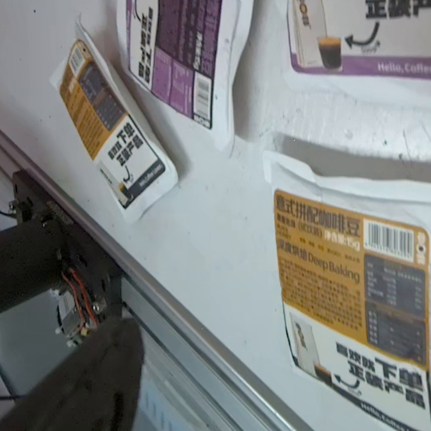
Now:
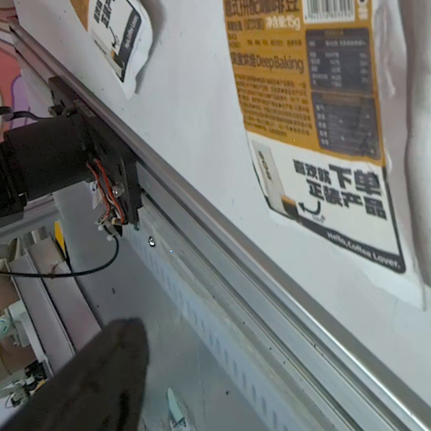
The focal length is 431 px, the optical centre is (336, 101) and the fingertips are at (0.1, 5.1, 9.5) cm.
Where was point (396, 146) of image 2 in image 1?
out of view
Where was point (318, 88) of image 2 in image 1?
[372, 299]
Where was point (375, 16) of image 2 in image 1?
out of view
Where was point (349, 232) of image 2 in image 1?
[384, 408]
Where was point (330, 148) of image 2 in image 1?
[378, 346]
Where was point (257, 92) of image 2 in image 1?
[305, 280]
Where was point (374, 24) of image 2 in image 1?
[430, 269]
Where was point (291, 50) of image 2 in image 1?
[348, 263]
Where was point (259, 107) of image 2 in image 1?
[305, 292]
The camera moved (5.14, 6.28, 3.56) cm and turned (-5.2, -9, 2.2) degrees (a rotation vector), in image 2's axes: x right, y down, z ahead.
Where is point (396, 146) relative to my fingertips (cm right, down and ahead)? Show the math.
In image 1: out of view, so can't triangulate
Estimated depth ≈ 13.6 cm
Right of the camera = (x - centre x) * depth / focal length = (396 - 336) * 13.6 / 431 = 1.9 cm
Down from the camera = (y - centre y) * depth / focal length = (146 - 101) * 13.6 / 431 = 1.4 cm
Offset = (right, down, depth) - fingertips = (1.9, 1.4, 13.6) - (0.1, 5.1, 9.5) = (1.8, -3.7, 4.1) cm
Between the fingers? no
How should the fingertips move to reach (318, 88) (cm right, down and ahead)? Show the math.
In image 1: (372, 299)
Lens distortion: small, but non-square pixels can throw off triangulation
Estimated depth ≈ 14.6 cm
Right of the camera = (x - centre x) * depth / focal length = (318 - 336) * 14.6 / 431 = -0.6 cm
Down from the camera = (y - centre y) * depth / focal length = (88 - 101) * 14.6 / 431 = -0.4 cm
Offset = (right, down, depth) - fingertips = (-0.6, -0.4, 14.6) - (0.1, 5.1, 9.5) = (-0.7, -5.5, 5.1) cm
Between the fingers? no
